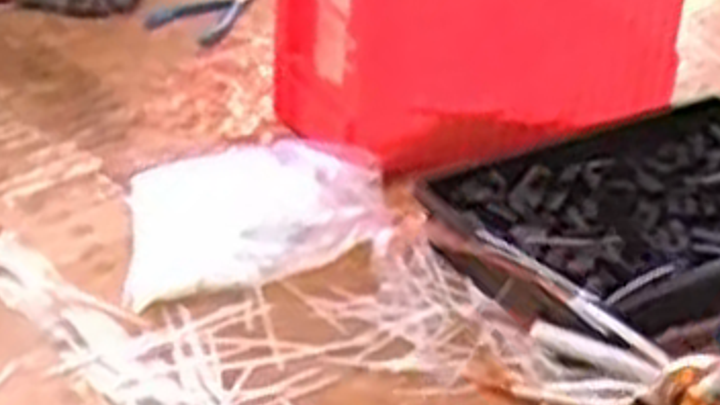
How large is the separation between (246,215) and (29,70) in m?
0.393

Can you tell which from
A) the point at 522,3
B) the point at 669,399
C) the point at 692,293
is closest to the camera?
the point at 669,399

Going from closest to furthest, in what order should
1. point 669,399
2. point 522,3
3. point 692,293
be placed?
point 669,399 < point 692,293 < point 522,3

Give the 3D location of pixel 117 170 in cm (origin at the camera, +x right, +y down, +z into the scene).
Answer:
(-23.0, -3.1, 149.4)

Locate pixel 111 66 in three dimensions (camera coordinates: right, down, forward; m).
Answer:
(-0.259, -0.143, 1.638)

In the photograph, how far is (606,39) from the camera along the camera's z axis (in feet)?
4.897

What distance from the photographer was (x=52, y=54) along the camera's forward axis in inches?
64.42

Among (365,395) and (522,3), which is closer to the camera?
(365,395)

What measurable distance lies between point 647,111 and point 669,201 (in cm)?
13.4

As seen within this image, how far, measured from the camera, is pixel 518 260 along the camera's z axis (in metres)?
1.223

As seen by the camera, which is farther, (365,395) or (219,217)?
(219,217)

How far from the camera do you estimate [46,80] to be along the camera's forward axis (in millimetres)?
1591

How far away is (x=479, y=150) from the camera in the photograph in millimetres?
1484

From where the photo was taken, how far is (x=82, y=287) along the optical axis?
129.7 centimetres

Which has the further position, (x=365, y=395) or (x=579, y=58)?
(x=579, y=58)

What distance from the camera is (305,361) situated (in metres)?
1.209

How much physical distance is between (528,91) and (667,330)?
1.083ft

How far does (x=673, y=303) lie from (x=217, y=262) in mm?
383

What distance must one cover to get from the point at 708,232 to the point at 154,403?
524 millimetres

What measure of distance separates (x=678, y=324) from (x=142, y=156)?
0.570 m

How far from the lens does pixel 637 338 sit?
46.79 inches

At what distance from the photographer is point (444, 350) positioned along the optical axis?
48.42 inches

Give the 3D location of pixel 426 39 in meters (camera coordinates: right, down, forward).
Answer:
(0.061, -0.149, 1.403)
